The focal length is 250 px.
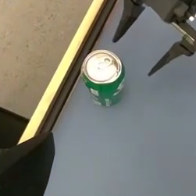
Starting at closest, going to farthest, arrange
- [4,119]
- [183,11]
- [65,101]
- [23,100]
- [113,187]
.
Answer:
[183,11] → [113,187] → [65,101] → [4,119] → [23,100]

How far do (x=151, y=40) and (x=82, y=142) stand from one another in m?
0.244

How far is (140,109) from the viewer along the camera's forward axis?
0.484 metres

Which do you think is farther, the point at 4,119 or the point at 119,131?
the point at 4,119

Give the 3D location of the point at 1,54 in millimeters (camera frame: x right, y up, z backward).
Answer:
(-536, 246, -1473)

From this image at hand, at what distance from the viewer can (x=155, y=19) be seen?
0.511 m

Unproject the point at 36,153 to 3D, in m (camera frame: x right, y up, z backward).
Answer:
(-0.021, -0.020, -0.091)

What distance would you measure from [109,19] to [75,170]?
1.005 feet

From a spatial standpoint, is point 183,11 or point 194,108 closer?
point 183,11

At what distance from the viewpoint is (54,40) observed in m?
1.461

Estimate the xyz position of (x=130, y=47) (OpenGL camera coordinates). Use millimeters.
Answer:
(66, 103, -509)

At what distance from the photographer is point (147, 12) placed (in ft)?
1.687

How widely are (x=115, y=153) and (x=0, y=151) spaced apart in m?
0.544

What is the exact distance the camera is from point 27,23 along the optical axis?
59.24 inches

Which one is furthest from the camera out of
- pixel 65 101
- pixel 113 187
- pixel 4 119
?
pixel 4 119

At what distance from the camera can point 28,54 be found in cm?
145.6

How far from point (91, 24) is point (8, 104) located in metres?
1.007

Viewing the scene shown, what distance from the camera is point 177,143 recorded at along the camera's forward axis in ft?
1.514

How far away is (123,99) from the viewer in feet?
1.612

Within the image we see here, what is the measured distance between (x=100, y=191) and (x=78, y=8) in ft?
4.128

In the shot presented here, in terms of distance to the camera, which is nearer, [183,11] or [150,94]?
[183,11]

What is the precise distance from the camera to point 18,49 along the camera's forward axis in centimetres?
147.0

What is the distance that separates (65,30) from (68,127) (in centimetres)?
108.7
